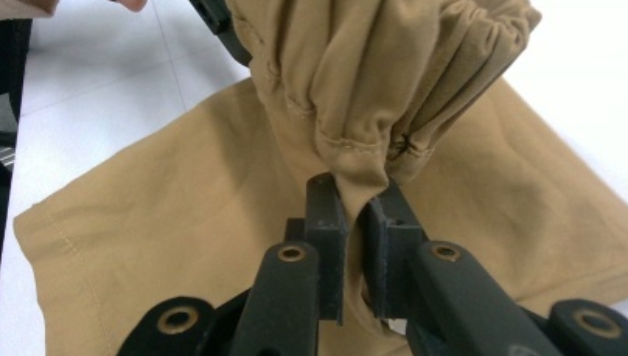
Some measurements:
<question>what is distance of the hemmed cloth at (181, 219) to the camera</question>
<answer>17.2 centimeters</answer>
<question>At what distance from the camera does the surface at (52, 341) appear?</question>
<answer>14.6 centimeters</answer>
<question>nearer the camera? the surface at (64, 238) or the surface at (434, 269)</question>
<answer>The surface at (434, 269)</answer>
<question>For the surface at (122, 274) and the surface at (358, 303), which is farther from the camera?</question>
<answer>The surface at (122, 274)</answer>
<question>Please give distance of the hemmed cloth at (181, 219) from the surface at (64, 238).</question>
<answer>6.2 centimeters</answer>
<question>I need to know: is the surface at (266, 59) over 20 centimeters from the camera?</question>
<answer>Nope</answer>
